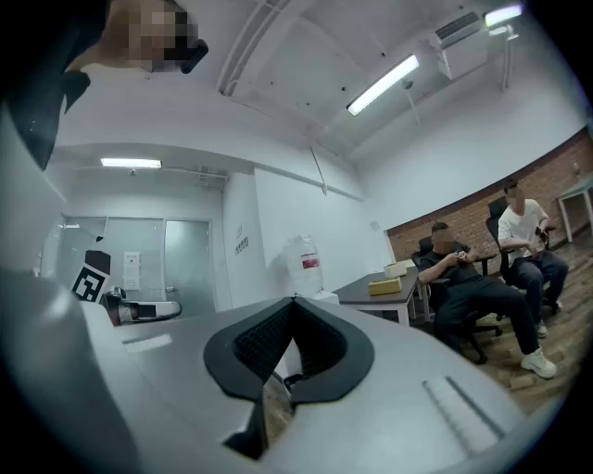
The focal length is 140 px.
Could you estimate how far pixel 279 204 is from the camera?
135.8 cm

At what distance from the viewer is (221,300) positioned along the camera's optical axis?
7.516 feet

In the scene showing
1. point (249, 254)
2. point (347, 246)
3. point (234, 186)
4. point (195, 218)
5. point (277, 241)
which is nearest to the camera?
point (277, 241)

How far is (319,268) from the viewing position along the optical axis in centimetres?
97.9

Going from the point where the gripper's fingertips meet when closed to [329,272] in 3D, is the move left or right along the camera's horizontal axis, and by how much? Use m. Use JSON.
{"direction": "right", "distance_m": 0.366}

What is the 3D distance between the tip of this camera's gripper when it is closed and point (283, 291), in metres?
1.050

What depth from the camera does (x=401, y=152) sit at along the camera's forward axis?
6.863ft

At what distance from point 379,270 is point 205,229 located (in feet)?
11.062

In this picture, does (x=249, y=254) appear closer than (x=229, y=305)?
Yes

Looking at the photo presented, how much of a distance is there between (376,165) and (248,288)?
10.467 feet

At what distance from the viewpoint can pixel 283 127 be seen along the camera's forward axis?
6.102 feet

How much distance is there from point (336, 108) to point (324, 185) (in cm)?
137.1

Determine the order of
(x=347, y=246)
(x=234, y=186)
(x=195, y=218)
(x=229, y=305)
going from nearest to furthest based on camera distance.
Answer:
(x=347, y=246) → (x=234, y=186) → (x=229, y=305) → (x=195, y=218)

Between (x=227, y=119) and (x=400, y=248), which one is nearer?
(x=227, y=119)

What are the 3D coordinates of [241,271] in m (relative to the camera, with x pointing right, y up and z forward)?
(-0.670, -0.477, 1.610)

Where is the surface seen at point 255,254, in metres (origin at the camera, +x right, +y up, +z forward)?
(-0.372, -0.195, 1.234)

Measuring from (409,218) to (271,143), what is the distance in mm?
2559

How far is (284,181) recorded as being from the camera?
1519 millimetres

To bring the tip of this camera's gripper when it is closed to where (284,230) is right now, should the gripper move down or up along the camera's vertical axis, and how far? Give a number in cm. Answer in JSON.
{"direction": "up", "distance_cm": 7.0}

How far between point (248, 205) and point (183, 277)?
2.081 m

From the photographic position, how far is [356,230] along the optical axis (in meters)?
2.118

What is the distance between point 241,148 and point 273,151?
0.412m

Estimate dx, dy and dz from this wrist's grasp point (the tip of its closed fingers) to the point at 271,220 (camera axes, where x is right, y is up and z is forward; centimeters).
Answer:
(-21.8, 16.1, 112.7)

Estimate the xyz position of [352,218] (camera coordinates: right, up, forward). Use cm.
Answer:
(92.1, 24.2, 218.0)

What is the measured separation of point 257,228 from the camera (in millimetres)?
1210

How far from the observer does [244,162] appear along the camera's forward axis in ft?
4.121

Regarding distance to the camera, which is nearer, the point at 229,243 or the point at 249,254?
the point at 249,254
